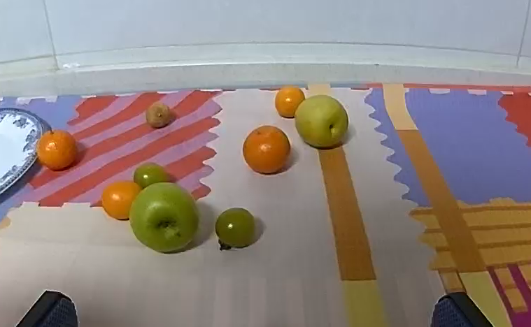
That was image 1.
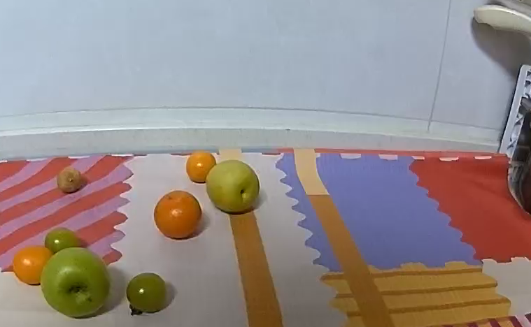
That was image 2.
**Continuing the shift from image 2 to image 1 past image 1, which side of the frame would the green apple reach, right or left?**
right

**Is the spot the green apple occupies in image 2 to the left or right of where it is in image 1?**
left

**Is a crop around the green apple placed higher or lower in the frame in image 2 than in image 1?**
lower

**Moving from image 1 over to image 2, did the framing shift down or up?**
up

